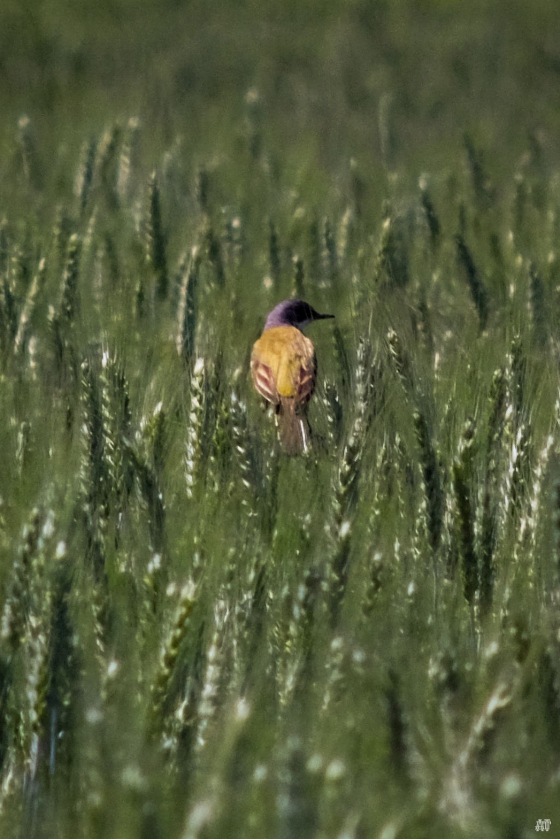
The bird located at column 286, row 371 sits 113.1 cm from the camera.
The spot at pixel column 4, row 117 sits 146.6 cm from the camera.
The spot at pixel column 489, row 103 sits 157.6 cm from the camera.
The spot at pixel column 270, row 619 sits 79.5 cm from the camera.
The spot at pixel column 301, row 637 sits 79.0 cm from the camera.
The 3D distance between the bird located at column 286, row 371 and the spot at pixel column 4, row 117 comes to 52.5 cm.
